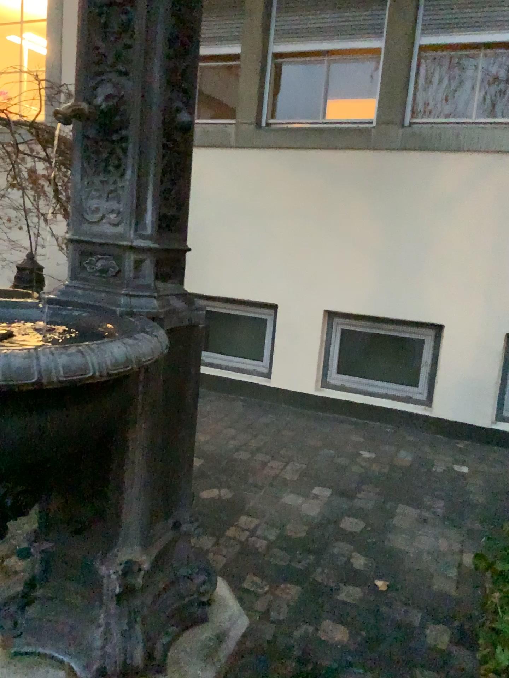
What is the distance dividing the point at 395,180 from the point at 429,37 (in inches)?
33.6

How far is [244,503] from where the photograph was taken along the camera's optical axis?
2.51m

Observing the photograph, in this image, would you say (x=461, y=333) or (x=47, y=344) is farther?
(x=461, y=333)

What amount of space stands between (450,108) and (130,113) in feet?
8.90

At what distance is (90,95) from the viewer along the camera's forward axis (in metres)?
1.35

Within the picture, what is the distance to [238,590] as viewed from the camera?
6.28 ft

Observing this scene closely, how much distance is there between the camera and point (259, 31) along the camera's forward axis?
145 inches

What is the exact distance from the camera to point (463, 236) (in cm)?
335

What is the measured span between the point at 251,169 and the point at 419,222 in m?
1.17

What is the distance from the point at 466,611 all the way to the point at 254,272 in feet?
8.20

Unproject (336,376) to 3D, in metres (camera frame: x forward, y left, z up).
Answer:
(3.84, -0.57, -0.30)

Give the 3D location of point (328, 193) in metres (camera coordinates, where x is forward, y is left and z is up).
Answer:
(3.64, -0.49, 0.90)

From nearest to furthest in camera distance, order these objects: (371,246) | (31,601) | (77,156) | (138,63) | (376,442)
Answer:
(138,63), (77,156), (31,601), (376,442), (371,246)

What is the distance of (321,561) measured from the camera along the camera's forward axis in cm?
212

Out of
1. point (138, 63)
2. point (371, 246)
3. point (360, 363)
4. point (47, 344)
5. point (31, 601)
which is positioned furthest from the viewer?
point (360, 363)

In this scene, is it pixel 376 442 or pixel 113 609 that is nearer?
pixel 113 609

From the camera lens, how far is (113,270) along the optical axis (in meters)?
1.38

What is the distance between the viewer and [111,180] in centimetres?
134

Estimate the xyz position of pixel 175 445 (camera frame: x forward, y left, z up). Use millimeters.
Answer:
(1555, 217, -314)

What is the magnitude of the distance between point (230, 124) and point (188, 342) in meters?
2.76

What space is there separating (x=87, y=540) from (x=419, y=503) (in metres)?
1.68

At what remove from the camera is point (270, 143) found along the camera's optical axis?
146 inches

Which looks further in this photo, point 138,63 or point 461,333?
point 461,333
